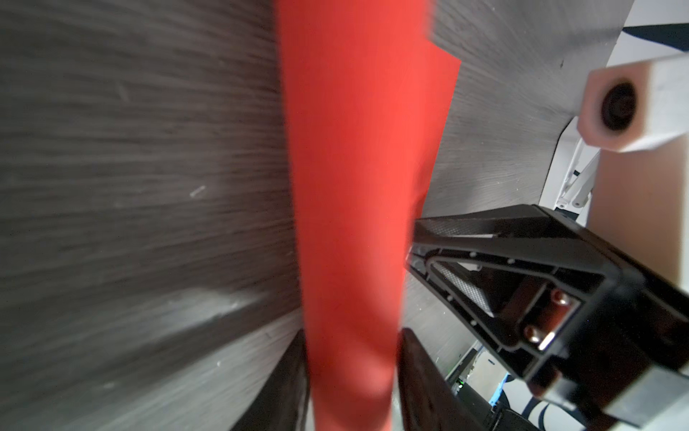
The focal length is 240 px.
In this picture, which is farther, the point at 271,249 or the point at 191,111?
the point at 271,249

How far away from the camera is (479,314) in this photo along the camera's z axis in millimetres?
118

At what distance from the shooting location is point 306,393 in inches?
3.34

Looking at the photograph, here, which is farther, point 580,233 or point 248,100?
point 580,233

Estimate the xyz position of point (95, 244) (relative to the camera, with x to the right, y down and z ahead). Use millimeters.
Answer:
(-59, 8, 55)

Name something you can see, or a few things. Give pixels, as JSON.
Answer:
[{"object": "red band", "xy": [354, 187]}]

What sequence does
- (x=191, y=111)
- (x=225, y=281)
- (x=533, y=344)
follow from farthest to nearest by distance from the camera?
(x=533, y=344) → (x=225, y=281) → (x=191, y=111)

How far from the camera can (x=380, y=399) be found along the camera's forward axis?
0.282ft

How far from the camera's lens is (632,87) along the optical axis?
92 mm

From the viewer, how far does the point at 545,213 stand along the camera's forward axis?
133 mm

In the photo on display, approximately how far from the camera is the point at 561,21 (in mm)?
196

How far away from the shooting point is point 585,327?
98 millimetres

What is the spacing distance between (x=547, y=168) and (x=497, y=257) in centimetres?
36.8

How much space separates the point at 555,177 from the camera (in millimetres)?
396

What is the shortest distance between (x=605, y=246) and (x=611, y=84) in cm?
6.5

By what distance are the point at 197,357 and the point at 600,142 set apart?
177mm

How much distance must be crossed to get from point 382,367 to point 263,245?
5.7cm

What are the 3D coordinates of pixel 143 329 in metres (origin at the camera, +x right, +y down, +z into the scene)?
(-0.059, 0.033, 0.068)
